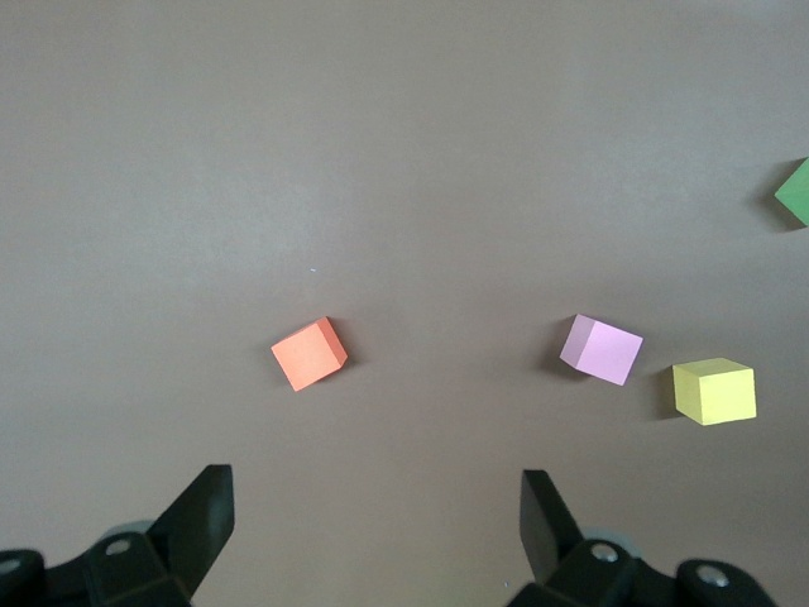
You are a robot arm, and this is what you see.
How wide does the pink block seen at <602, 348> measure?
About 8.1 cm, judging by the image.
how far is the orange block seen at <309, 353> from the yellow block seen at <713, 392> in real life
Just about 47.3 cm.
